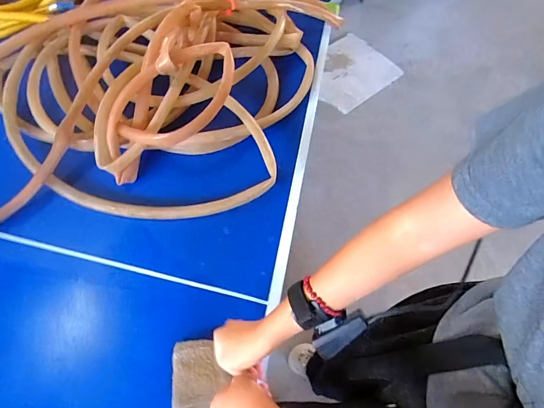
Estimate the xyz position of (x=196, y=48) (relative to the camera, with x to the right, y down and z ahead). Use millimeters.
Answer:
(-141, -287, 645)

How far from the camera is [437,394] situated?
1.310ft

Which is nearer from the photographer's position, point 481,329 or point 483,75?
point 481,329

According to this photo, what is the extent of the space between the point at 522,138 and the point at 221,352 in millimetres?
405

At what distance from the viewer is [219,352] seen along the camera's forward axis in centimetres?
48.5

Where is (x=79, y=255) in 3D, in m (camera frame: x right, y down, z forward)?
(-0.328, 0.087, 0.585)

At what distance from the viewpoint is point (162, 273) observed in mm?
586

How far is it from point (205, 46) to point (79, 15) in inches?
13.36

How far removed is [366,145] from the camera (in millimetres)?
1699

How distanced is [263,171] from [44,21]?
58.6cm

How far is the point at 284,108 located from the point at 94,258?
0.46 metres

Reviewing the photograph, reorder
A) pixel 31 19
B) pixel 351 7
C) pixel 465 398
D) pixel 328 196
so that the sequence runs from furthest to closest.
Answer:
pixel 351 7
pixel 328 196
pixel 31 19
pixel 465 398

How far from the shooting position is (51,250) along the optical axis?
1.919 ft

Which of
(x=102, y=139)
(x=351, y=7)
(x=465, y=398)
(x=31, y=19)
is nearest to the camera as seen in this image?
(x=465, y=398)

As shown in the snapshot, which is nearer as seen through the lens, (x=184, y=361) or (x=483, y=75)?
(x=184, y=361)

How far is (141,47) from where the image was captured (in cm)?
78.0

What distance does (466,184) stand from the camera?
0.30 metres

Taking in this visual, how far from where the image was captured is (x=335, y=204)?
1561mm

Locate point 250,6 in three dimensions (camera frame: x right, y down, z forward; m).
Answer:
(-0.051, -0.445, 0.792)

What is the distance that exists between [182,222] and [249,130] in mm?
221

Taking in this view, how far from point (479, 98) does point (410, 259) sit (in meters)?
1.89

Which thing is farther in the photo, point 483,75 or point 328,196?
point 483,75

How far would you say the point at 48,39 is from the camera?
75.2 cm
